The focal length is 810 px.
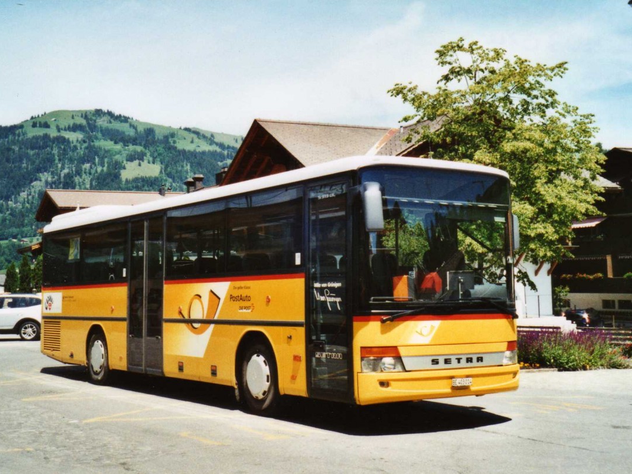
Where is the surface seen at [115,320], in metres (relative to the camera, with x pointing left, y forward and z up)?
(3.70, 15.00, -1.53)

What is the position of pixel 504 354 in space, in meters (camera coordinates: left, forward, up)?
(-2.38, 10.25, -1.48)

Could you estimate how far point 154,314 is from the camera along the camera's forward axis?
1377 centimetres

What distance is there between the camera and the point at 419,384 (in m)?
9.41

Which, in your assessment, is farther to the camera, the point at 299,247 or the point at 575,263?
the point at 575,263

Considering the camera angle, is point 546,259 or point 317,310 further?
point 546,259

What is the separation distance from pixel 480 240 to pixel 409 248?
1213 millimetres

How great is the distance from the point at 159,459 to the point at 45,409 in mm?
4434

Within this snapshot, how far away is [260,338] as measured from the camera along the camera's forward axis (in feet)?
36.9

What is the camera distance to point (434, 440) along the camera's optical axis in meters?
9.15

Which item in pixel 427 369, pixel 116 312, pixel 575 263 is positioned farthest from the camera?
pixel 575 263

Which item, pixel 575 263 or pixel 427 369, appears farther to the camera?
pixel 575 263

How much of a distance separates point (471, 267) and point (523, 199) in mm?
11222

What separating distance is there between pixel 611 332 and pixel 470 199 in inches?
587

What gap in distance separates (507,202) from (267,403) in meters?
4.18

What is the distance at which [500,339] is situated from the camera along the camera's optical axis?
10.2 metres

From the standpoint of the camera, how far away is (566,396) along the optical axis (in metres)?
13.6

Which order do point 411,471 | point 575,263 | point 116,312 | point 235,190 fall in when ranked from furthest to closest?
point 575,263, point 116,312, point 235,190, point 411,471

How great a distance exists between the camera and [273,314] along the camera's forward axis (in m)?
10.8

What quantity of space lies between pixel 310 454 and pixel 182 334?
203 inches

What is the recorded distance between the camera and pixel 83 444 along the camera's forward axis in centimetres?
899

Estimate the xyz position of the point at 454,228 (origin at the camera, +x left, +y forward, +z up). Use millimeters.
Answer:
(-1697, 9959, 104)

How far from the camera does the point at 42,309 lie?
60.0 ft
